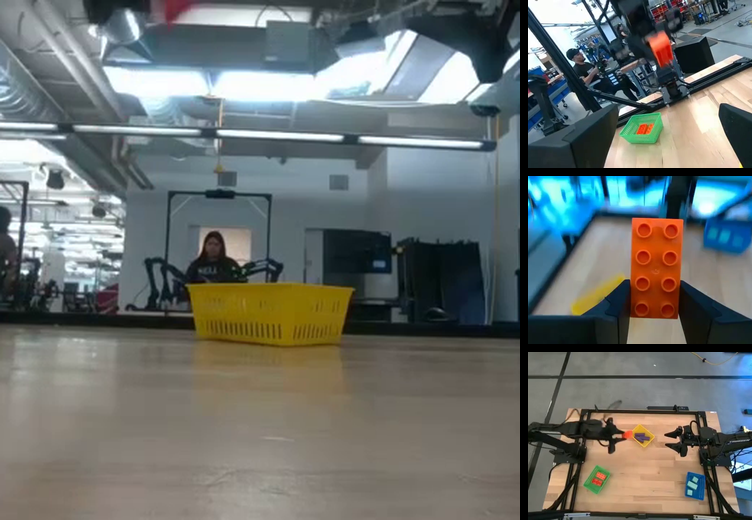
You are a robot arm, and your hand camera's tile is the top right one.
[request] What is the Euclidean distance from the gripper fingertips to the held block at (660, 49)?
[reply] The straight-line distance between the gripper tips and the held block at (660, 49) is 19.8 centimetres.
